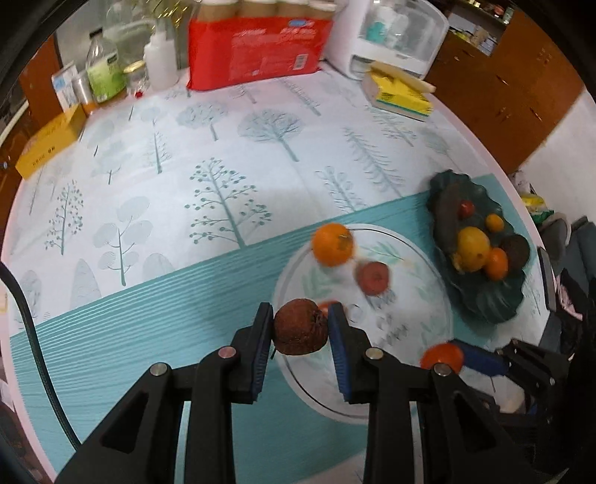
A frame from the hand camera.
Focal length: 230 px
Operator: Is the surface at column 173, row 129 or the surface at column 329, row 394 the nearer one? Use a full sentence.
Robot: Between the surface at column 173, row 129 and the surface at column 329, row 394, the lens is nearest to the surface at column 329, row 394.
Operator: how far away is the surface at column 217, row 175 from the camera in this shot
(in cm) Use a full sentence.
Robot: The surface at column 217, row 175 is at a depth of 24.0 centimetres.
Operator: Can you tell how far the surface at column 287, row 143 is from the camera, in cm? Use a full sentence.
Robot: Looking through the camera, the surface at column 287, row 143 is about 27.7 centimetres away.
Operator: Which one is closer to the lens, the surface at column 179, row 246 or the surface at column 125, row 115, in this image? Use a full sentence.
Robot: Looking at the surface at column 179, row 246 and the surface at column 125, row 115, what sits nearer the lens is the surface at column 179, row 246.
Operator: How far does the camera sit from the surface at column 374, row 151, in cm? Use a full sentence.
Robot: Along the camera's viewing axis, the surface at column 374, row 151 is 30.2 centimetres out.
